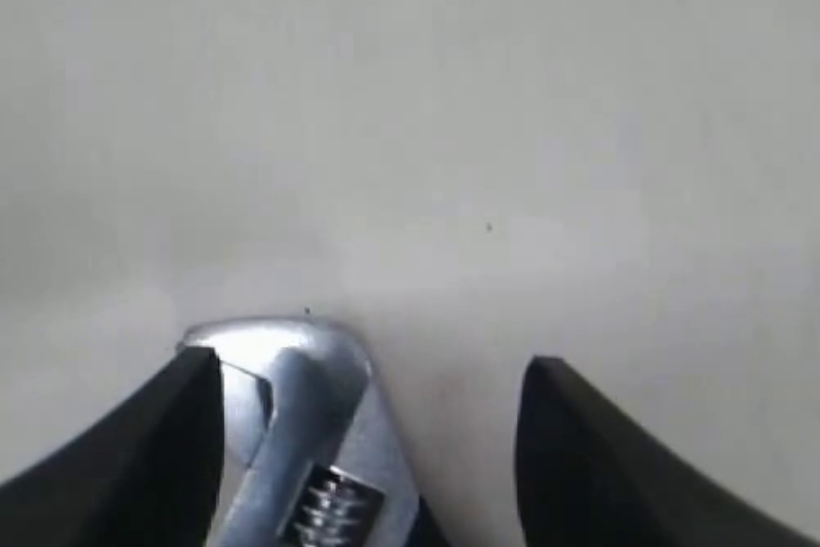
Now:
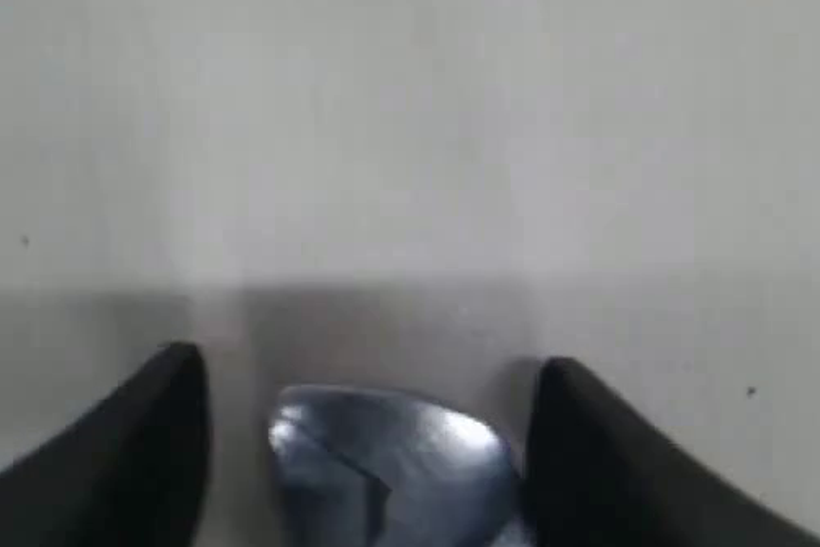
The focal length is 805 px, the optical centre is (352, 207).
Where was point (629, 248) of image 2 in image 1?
[393, 152]
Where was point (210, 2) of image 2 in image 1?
[71, 8]
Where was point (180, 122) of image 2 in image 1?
[56, 96]
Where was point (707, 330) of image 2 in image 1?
[454, 205]
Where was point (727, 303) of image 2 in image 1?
[468, 184]
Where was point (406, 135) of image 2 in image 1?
[222, 88]
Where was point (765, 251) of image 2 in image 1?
[495, 143]
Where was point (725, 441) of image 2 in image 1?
[472, 284]
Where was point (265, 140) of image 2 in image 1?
[119, 103]
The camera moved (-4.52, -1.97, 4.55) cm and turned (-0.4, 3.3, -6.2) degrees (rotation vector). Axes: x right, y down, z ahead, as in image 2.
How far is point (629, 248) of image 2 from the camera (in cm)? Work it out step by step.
Match in image 1: (393, 152)
Lens distortion: small
With the camera's turn undone = (393, 152) rotated by (0.4, -3.3, 6.2) degrees = (353, 149)
Parallax in x = 353 - 629 = -276 px
Pixels from centre = 353 - 352 = 1 px
Depth = (focal length · move right - pixels from centre · move ahead) / parallax = (805 · (-4.52) - 1 · 4.55) / (-276) = (-3638.6 - 4.55) / (-276) = -3643.15 / (-276) = 13.2 cm
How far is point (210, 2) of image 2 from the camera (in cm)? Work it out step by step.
Match in image 1: (71, 8)
Lens distortion: small
With the camera's turn undone = (71, 8) rotated by (0.4, -3.3, 6.2) degrees = (42, -35)
Parallax in x = 42 - 210 = -168 px
Pixels from centre = 42 - 352 = -310 px
Depth = (focal length · move right - pixels from centre · move ahead) / parallax = (805 · (-4.52) - (-310) · 4.55) / (-168) = (-3638.6 - (-1410.5)) / (-168) = -2228.1 / (-168) = 13.3 cm
